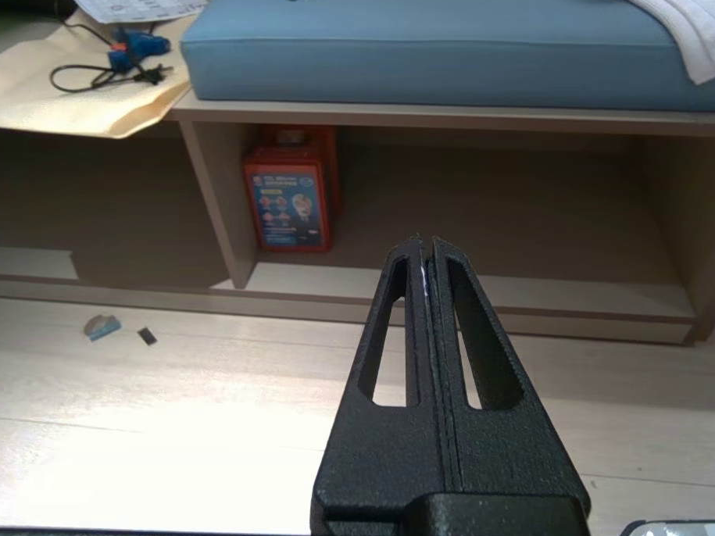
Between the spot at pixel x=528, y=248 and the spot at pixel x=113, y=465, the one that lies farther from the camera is the spot at pixel x=528, y=248.
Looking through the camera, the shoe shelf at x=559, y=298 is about 0.860 meters away.
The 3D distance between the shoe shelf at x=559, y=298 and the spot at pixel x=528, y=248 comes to 0.128 meters.
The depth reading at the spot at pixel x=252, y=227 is 0.941 meters.
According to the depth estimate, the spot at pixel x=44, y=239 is 1.057 meters from the camera.
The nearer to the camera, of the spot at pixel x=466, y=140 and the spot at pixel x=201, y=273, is the spot at pixel x=201, y=273.
